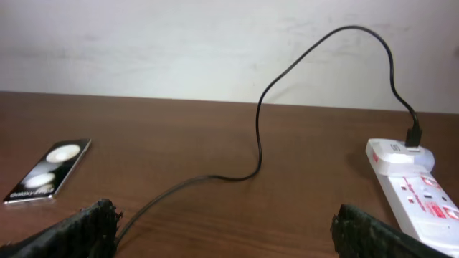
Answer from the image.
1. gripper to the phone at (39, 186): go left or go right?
Left
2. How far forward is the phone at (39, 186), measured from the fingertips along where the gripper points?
About 218 millimeters
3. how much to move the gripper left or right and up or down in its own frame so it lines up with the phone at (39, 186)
Left: 298 millimeters, down: 163 millimeters
